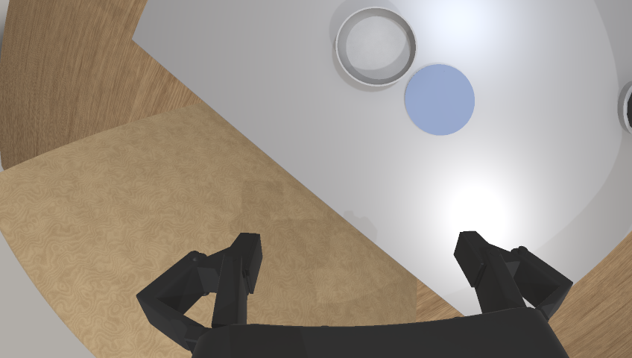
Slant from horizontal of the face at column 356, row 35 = 0°
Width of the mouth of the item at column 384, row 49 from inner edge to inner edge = 10.2 cm
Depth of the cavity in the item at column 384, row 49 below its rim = 2.9 cm
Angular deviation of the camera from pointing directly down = 27°
